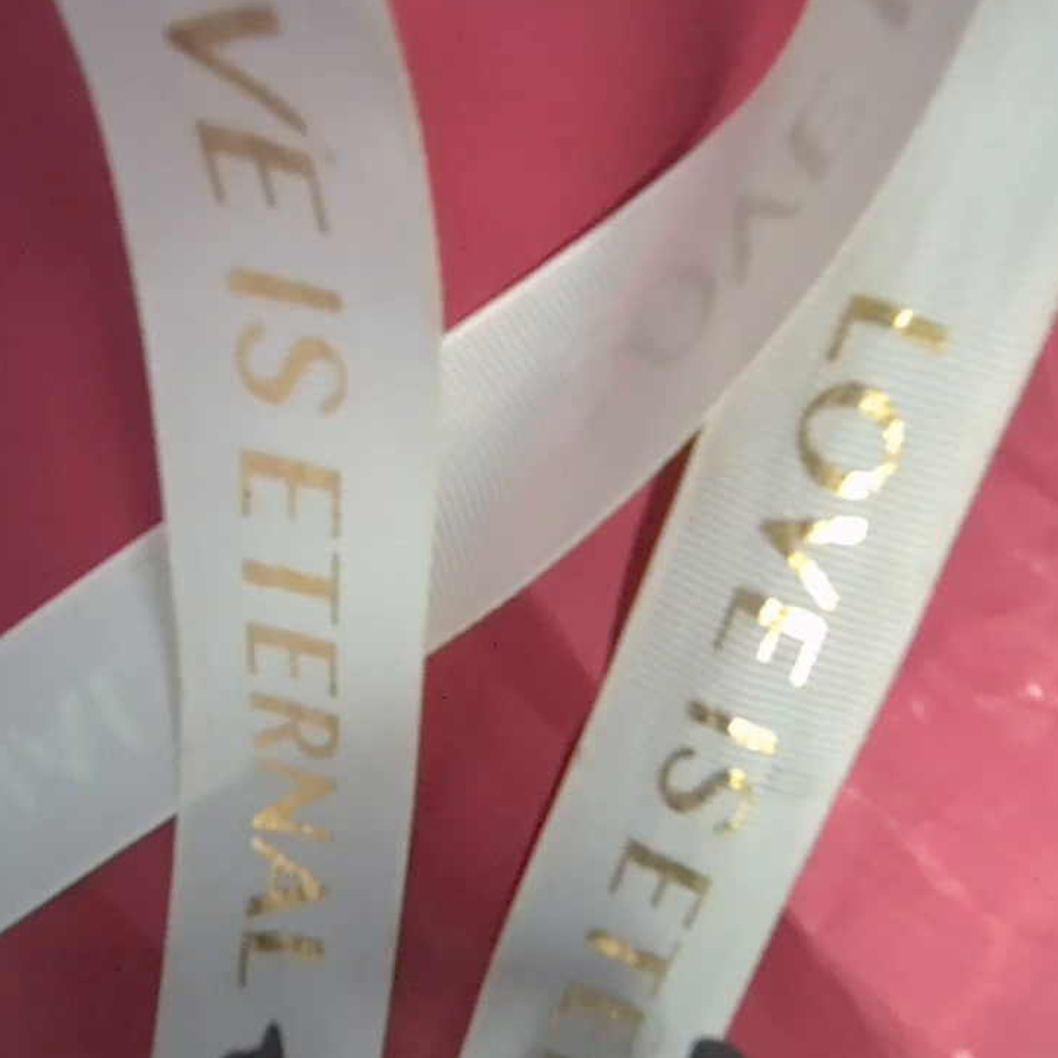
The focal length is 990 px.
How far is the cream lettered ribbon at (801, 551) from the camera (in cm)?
8.8
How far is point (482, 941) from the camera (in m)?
0.106
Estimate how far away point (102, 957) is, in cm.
10.9
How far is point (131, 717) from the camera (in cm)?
10.6
